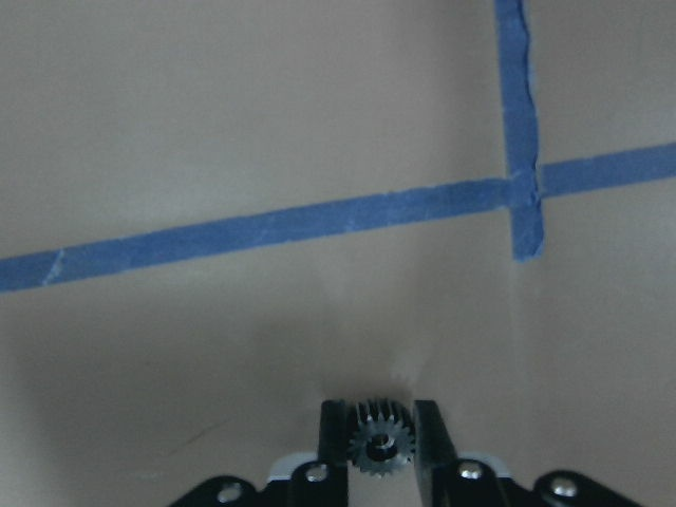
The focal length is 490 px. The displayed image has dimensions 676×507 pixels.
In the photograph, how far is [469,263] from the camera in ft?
0.490

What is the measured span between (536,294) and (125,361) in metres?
0.130

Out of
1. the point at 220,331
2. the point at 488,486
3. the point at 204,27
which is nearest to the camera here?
the point at 488,486

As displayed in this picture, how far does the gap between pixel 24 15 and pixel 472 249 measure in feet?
0.459

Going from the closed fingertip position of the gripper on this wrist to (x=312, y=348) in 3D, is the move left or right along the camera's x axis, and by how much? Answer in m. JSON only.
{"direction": "left", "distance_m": 0.021}

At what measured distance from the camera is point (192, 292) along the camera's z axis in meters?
0.148

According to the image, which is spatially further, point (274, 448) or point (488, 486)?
point (274, 448)

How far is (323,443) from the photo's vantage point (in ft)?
0.426

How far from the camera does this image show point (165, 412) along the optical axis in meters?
0.157

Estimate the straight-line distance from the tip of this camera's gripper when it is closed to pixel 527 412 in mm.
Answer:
50

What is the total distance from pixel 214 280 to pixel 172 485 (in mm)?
73

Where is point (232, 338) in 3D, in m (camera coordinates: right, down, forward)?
(-0.034, 0.026, 0.152)

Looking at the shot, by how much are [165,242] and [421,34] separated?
0.307ft

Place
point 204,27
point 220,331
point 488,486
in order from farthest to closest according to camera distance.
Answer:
point 220,331
point 204,27
point 488,486

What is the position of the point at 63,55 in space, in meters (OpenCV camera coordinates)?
(-0.075, -0.054, 0.132)

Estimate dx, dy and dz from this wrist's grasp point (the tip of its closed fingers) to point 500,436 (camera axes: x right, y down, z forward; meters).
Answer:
(0.041, 0.003, 0.004)

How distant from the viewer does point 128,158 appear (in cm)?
13.9

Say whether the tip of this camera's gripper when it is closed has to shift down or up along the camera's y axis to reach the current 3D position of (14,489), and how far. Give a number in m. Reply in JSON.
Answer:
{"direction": "down", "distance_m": 0.020}

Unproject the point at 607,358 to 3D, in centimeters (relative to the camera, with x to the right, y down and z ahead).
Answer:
(8.7, 3.3, 15.9)

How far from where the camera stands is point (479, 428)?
16.3 cm

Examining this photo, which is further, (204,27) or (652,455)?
(652,455)

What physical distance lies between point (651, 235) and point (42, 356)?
0.627ft

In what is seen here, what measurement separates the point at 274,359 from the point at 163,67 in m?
0.091

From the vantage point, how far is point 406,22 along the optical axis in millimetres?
133

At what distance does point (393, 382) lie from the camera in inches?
6.21

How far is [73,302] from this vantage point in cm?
14.8

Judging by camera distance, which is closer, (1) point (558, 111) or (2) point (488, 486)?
(2) point (488, 486)
